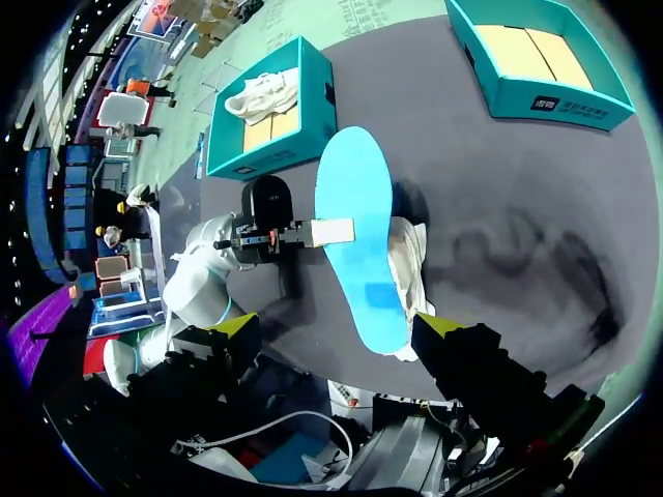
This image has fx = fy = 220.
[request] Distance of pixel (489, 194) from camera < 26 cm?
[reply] no
